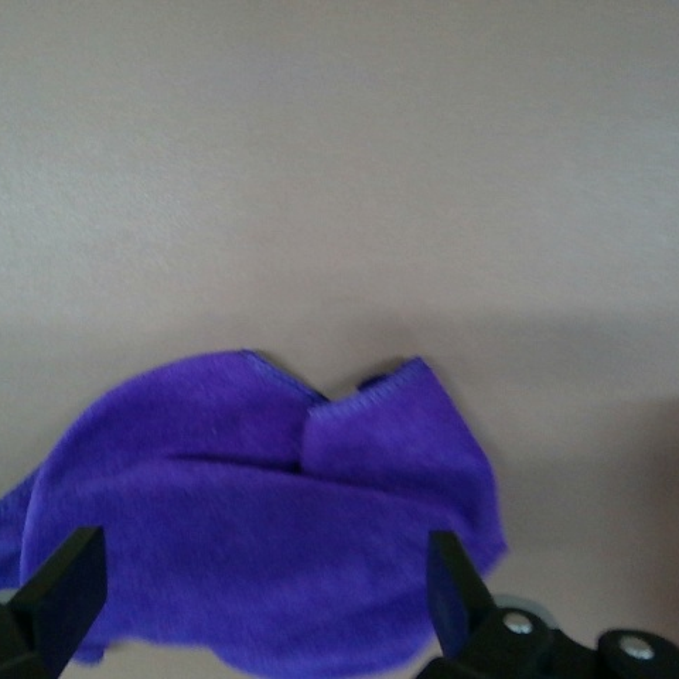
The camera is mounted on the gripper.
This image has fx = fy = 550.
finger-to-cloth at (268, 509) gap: 55 millimetres.
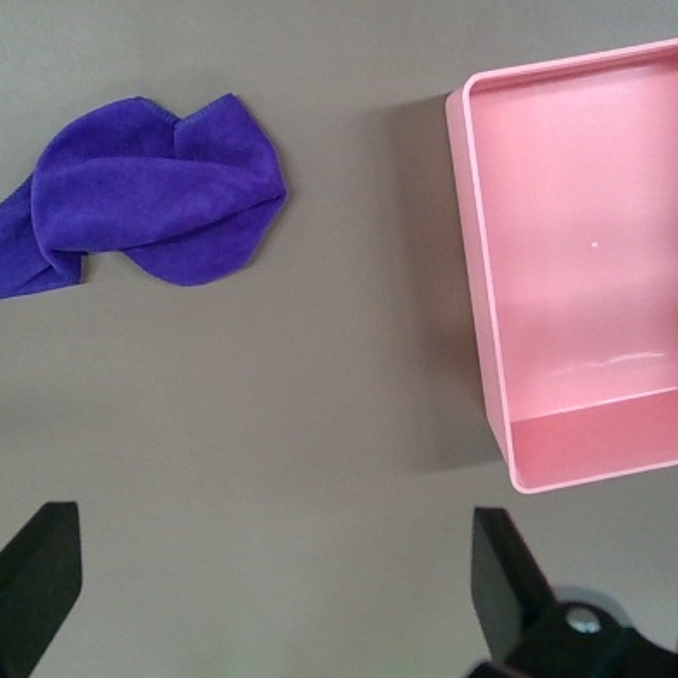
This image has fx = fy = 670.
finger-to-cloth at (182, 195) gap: 390 millimetres.
